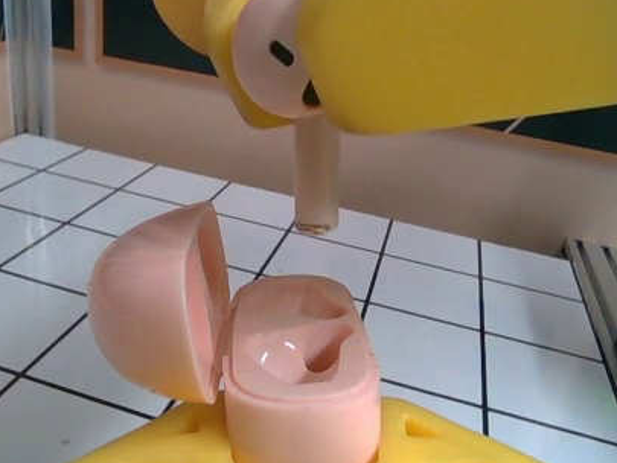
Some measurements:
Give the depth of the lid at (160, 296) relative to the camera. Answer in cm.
7.6 centimetres.

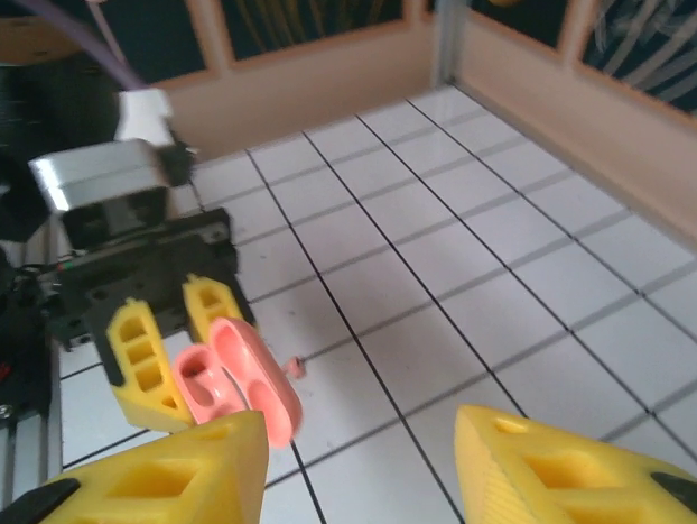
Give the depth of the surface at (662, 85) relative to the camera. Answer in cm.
52.4 centimetres.

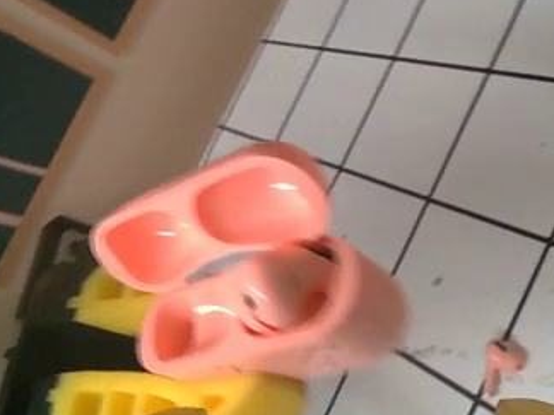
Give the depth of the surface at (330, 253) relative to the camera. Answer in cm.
12.9 centimetres.

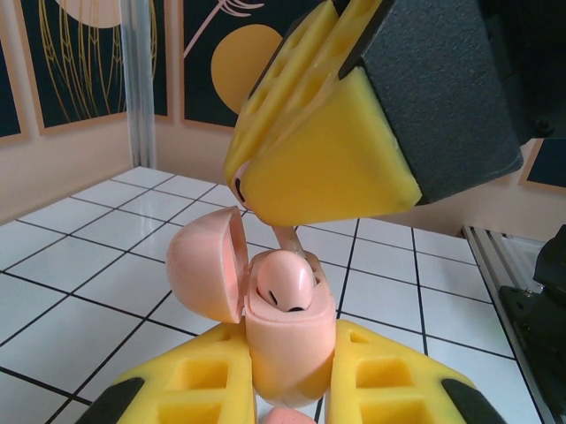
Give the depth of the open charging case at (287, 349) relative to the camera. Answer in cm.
7.0 centimetres.

